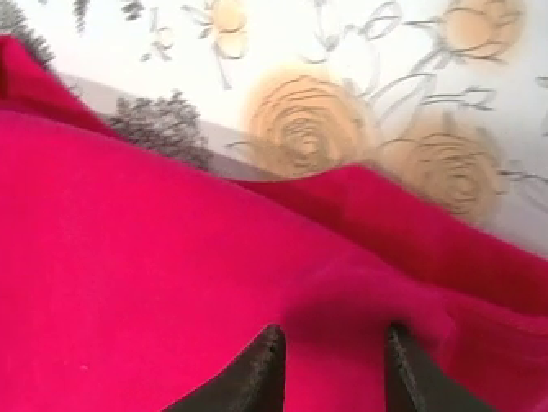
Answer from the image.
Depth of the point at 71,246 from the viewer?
21.9 cm

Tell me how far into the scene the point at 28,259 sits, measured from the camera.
23.1 cm

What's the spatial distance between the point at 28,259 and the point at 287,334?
10.4 cm

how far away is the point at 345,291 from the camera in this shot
16.4 cm

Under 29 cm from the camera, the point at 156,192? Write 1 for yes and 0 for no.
1

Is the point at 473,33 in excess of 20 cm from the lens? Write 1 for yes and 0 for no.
0

